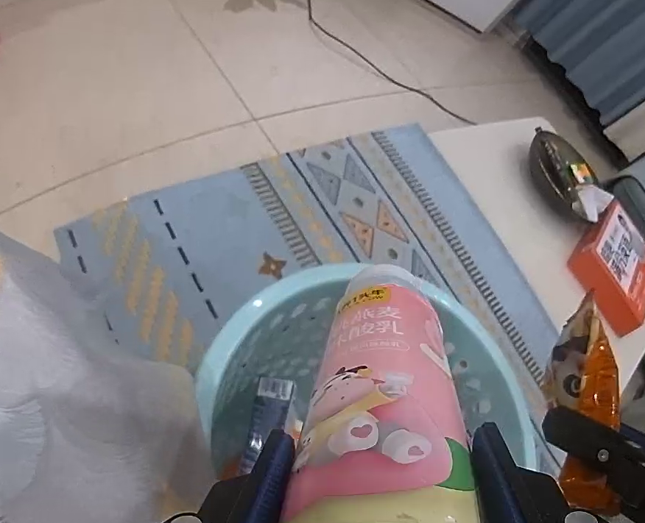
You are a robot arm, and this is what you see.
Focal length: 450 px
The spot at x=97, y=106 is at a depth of 1.08 meters.
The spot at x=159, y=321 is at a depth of 0.51 meters.
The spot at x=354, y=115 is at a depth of 1.46 meters.
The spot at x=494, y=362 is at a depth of 0.35 meters.
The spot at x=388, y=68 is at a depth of 1.69 meters.
